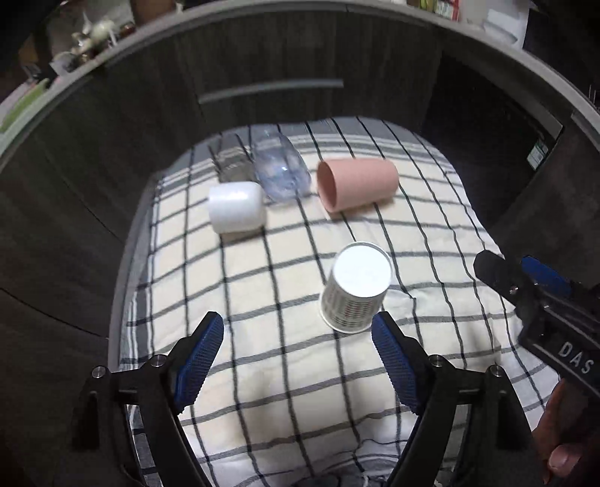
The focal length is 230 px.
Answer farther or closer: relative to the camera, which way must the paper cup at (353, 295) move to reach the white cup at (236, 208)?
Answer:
farther
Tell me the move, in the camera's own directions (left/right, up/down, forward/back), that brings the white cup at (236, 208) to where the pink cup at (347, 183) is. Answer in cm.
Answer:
right 13.4, up 3.3 and forward 0.5
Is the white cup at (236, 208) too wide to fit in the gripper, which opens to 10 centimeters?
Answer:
No.
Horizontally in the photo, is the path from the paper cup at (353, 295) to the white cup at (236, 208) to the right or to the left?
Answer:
left
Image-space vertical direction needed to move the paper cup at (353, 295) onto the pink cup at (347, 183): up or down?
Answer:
up
